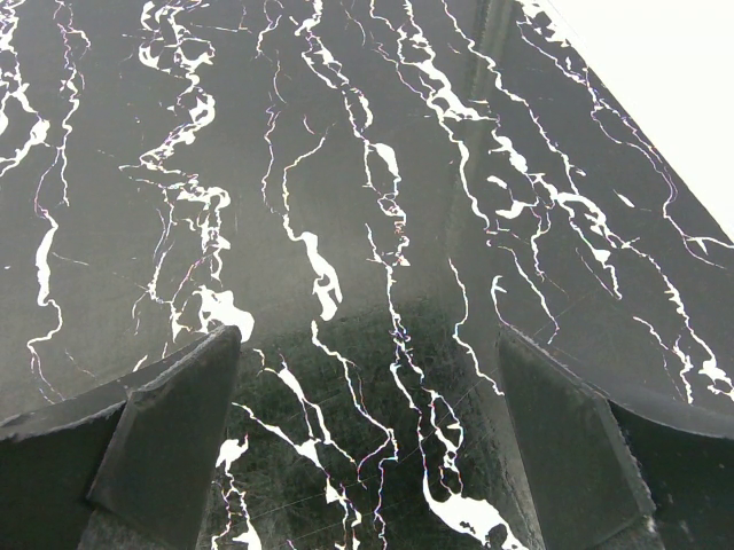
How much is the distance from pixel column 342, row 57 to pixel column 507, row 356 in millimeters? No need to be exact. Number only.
249

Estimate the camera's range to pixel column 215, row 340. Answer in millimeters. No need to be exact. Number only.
130

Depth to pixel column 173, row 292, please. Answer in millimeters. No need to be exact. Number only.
229

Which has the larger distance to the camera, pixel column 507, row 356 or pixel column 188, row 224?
pixel column 188, row 224

